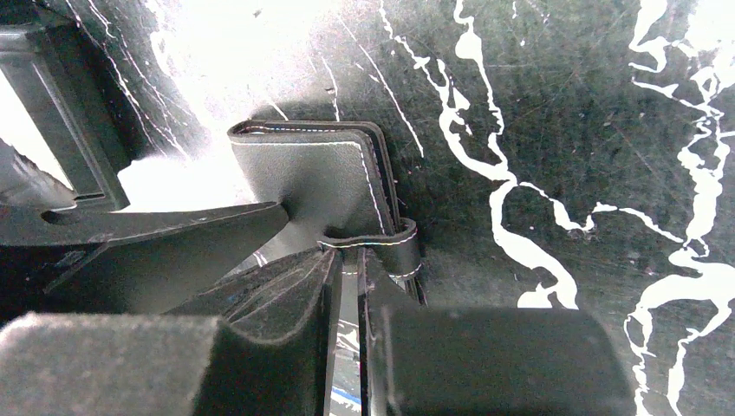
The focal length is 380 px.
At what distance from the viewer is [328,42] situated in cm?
12.3

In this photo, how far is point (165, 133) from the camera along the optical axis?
8.71 inches

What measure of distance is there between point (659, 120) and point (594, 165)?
0.02 metres

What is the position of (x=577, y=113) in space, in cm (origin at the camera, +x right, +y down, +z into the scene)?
(5.3, -2.5, 9.5)

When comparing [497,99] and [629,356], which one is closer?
[497,99]

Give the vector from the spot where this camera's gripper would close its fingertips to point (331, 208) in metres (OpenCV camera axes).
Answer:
(-0.007, -0.019, 0.005)

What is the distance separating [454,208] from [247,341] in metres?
0.10

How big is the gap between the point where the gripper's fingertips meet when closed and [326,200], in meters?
0.02

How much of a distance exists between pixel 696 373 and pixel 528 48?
0.386 ft

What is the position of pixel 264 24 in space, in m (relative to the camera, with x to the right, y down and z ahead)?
(-0.037, -0.067, 0.133)

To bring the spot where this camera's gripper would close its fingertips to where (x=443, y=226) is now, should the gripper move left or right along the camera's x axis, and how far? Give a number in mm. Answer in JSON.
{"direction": "right", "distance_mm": 37}

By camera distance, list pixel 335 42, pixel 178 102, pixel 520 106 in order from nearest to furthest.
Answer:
pixel 520 106, pixel 335 42, pixel 178 102

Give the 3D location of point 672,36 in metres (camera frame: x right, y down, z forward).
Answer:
(0.063, -0.036, 0.077)

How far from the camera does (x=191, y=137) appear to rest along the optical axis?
0.680 feet

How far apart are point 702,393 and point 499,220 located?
0.09m

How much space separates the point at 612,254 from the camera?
112 millimetres

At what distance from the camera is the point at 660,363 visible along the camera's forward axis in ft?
0.41

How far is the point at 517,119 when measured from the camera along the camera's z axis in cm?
10.4

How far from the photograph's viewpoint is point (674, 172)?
0.298ft

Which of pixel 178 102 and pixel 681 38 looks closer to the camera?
pixel 681 38

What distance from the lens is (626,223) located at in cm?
10.4

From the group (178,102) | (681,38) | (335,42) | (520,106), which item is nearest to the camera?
(681,38)

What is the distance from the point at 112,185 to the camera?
24.2cm

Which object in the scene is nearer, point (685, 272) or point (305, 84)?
point (685, 272)

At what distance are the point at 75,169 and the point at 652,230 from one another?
0.29m

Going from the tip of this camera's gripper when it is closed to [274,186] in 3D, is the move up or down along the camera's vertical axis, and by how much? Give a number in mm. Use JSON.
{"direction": "up", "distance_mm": 29}
